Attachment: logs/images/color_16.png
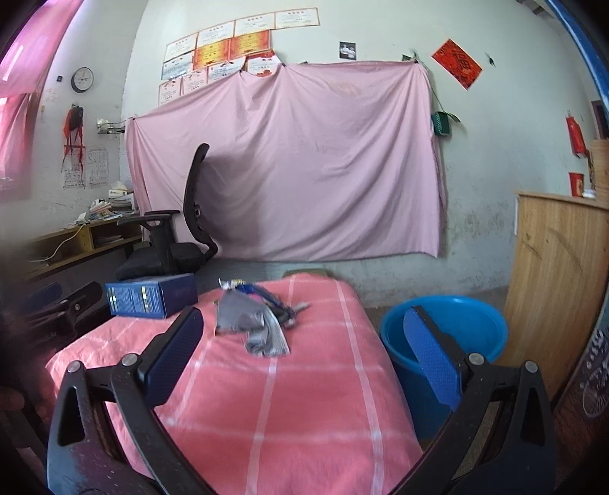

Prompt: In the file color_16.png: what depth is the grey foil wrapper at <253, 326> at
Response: 31.1 cm

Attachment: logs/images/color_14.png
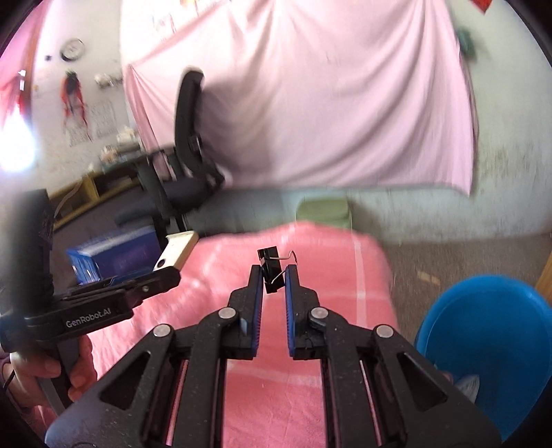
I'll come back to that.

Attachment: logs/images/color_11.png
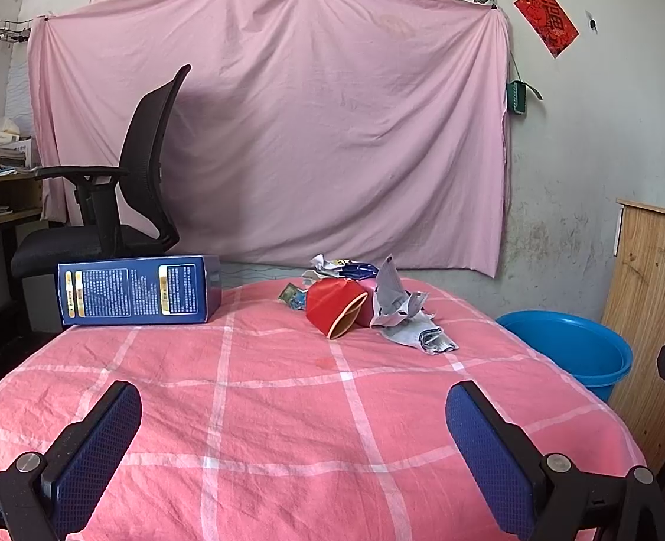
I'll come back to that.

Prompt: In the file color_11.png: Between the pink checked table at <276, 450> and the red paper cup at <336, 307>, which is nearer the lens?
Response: the pink checked table

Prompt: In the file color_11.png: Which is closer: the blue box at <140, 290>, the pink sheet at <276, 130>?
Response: the blue box

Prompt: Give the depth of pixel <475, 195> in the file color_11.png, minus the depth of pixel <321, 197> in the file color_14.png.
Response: 31.9 cm

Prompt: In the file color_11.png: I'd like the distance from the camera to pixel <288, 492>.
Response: 17.7 cm

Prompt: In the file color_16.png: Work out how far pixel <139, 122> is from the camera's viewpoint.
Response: 116.1 cm

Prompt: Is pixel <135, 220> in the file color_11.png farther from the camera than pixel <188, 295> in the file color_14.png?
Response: yes

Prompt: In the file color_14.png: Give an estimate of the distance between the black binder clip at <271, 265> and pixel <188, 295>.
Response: 18.0 cm

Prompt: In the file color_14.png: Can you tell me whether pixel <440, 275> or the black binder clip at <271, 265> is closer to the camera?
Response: the black binder clip at <271, 265>

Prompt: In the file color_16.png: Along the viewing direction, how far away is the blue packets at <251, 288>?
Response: 39.6 cm

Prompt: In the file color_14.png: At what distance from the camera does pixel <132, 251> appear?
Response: 30.2 cm

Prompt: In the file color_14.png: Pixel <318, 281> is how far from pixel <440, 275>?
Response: 91.8 cm

